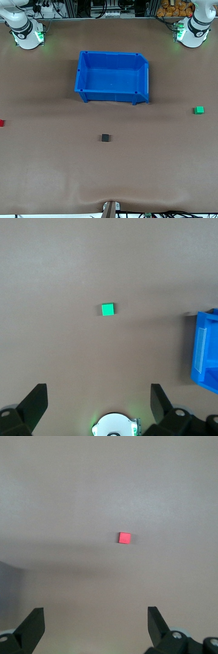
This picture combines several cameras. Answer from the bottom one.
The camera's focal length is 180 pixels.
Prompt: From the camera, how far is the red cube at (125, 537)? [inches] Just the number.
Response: 24

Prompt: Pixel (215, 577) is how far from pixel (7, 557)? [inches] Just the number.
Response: 30

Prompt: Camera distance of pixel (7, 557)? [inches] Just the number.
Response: 26

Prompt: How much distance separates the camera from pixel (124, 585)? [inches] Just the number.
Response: 26

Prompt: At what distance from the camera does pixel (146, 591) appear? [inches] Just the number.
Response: 26

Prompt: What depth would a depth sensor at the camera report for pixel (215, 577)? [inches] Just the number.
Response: 25

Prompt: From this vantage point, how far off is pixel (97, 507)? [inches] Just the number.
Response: 24

